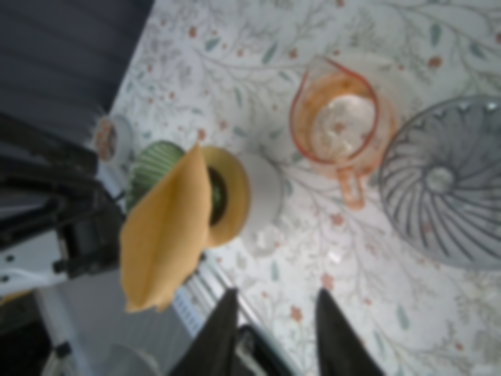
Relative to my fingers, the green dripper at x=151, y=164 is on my left.
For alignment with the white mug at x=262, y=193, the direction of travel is left.
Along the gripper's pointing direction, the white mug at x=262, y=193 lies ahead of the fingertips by 0.167 metres.
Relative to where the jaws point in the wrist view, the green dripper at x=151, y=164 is 0.004 metres up.
